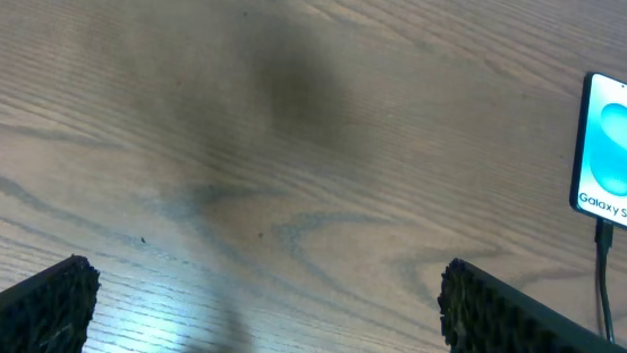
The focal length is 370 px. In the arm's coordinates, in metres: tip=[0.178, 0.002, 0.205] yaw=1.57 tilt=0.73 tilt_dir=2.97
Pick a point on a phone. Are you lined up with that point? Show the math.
Phone: at (600, 199)
Where the gripper would land if lowered vertically: (228, 257)
Gap right in the picture ≈ 0.362 m
Gap up in the picture ≈ 0.057 m
Picture right, in the arm's axes = (cos(yaw), sin(yaw)) = (cos(1.57), sin(1.57)) = (0.001, 1.000)
Picture up, in the arm's axes = (-sin(yaw), cos(yaw)) = (-1.000, 0.001)
Move = gap right × picture right + gap up × picture up = 0.362 × (0.001, 1.000) + 0.057 × (-1.000, 0.001) = (-0.057, 0.362) m
Target = tip + move = (0.178, 0.002) + (-0.057, 0.362) = (0.121, 0.364) m
Length of the move = √((-0.057)² + 0.362²) = 0.366 m
Lined up (within 0.02 m)? 0.366 ≥ 0.02, so no
